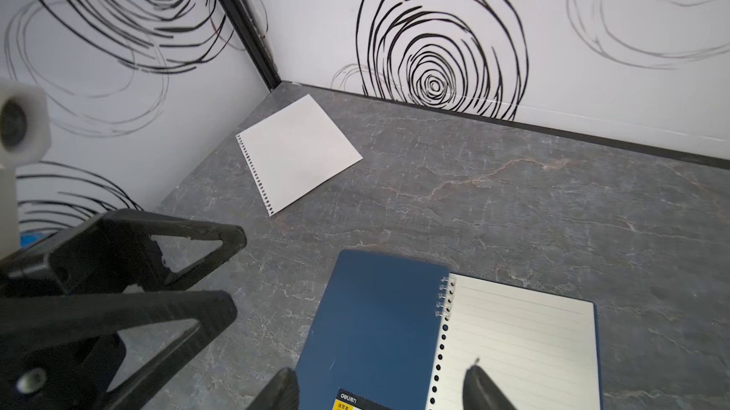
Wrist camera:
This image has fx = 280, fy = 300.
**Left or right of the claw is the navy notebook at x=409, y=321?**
right

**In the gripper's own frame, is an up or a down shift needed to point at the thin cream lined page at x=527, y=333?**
down

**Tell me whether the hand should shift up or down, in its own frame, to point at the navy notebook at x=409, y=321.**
down

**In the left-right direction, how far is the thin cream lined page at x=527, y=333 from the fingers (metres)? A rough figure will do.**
0.15 metres right

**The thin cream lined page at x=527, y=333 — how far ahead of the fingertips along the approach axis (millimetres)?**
about 147 millimetres

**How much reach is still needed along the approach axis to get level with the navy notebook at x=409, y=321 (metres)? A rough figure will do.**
about 0.17 metres

